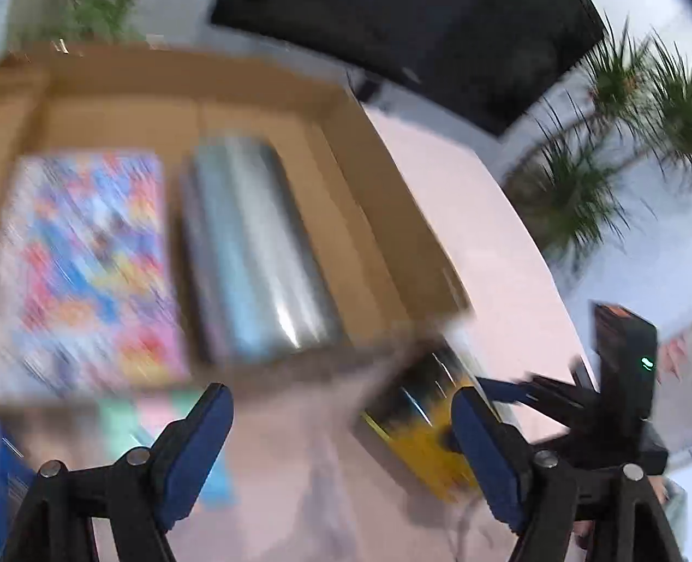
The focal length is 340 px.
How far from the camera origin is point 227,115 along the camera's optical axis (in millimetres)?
349

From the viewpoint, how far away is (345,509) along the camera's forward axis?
0.203 m

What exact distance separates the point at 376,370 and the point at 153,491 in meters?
0.239

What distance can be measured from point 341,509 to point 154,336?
0.572ft

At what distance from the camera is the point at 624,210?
106.6cm

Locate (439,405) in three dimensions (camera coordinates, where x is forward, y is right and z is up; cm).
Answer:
(22.1, 6.7, -8.8)

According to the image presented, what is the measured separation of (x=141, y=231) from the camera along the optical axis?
0.195m

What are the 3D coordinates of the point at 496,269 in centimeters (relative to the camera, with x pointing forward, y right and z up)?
(51.0, 24.5, 1.9)

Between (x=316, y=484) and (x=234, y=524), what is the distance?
6.6cm

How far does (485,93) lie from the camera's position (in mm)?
862

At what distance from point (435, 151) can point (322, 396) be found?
583 mm

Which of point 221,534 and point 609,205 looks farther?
point 609,205

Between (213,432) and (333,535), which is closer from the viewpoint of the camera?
(213,432)

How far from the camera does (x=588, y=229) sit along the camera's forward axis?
1.092 metres

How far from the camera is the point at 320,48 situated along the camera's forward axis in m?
0.661

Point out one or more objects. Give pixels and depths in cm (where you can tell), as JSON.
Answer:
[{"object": "flat colourful printed board", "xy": [82, 268], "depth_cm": 15.9}, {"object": "open brown cardboard box", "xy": [392, 224], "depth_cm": 36.0}, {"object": "silver metal cylinder", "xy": [251, 251]}]

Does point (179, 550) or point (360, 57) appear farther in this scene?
point (360, 57)

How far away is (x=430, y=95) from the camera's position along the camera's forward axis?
850mm
